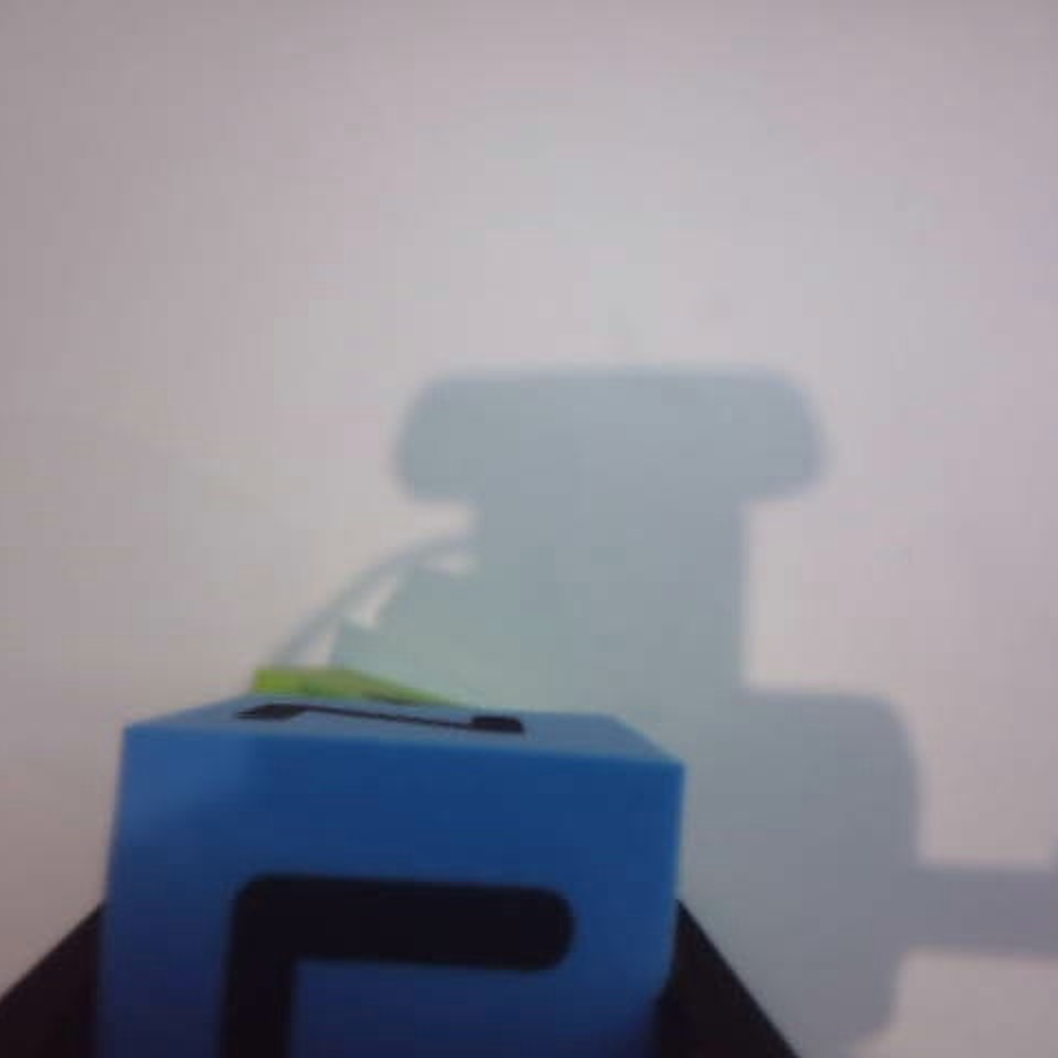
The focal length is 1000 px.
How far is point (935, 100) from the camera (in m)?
0.21
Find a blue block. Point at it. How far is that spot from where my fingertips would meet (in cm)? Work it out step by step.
Where the fingertips would meet: at (403, 916), depth ~ 9.6 cm
Blue block: at (344, 876), depth ~ 9.3 cm
Forward = object depth - fingertip depth = 9.3 - 9.6 = -0.3 cm
Right of the fingertips ~ -0.5 cm
Down from the fingertips ~ -0.5 cm
Distance = sqrt(forward**2 + right**2 + down**2) = sqrt((-0.3)**2 + (-0.5)**2 + (-0.5)**2) = 0.8 cm
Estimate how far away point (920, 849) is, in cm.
18.9
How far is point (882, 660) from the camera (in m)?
0.20
